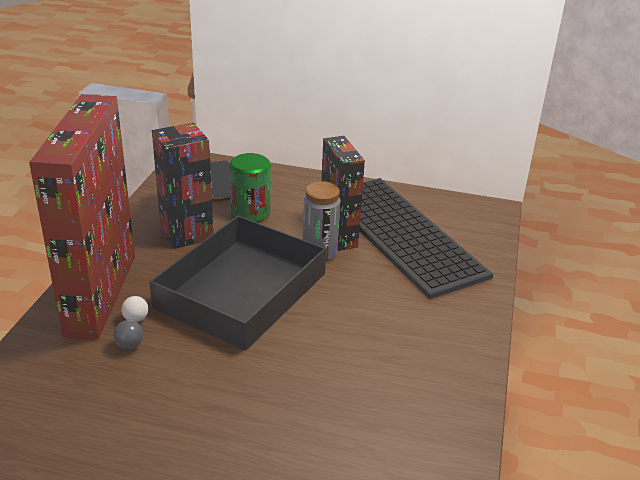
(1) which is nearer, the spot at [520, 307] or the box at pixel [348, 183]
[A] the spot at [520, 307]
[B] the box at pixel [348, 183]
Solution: B
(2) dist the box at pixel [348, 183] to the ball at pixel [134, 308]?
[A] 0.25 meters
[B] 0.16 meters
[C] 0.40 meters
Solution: C
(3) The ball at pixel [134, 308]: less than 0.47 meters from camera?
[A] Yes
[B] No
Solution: B
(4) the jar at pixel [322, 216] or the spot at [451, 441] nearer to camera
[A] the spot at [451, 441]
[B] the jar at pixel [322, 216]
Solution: A
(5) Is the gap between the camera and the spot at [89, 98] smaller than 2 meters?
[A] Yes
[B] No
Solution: A
